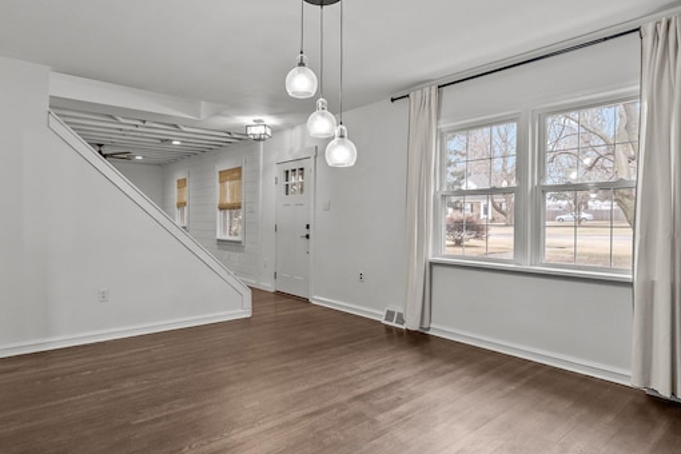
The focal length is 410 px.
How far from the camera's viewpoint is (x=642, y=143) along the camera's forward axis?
3028mm

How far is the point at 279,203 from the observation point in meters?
6.86

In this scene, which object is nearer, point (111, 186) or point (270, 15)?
point (270, 15)

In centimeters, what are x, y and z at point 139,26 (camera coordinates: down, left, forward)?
(-153, 153, 316)

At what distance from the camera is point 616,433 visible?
2.44m

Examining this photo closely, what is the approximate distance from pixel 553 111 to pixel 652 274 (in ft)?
5.08

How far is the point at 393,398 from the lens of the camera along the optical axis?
9.39 feet

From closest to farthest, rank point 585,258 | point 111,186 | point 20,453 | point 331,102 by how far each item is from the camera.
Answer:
point 20,453 → point 585,258 → point 111,186 → point 331,102

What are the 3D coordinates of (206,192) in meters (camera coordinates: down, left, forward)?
(-0.72, 2.87, 8.78)

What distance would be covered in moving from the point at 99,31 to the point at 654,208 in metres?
4.33

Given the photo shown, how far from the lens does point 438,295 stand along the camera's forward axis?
447 centimetres

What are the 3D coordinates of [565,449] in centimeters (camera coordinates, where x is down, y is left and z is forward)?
(121, -122, 226)

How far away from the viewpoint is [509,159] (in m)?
4.03

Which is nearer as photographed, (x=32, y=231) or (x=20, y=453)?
(x=20, y=453)

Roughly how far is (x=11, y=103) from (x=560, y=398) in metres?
5.08

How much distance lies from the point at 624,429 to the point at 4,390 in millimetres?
4103

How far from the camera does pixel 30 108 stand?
3.74 meters

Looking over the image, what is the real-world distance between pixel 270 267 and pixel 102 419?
466cm

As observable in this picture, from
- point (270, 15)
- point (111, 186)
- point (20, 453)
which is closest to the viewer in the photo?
point (20, 453)

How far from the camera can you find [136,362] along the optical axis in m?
3.51

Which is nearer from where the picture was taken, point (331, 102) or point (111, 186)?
point (111, 186)

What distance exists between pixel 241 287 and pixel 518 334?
10.6 ft

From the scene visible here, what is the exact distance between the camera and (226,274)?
5.10m
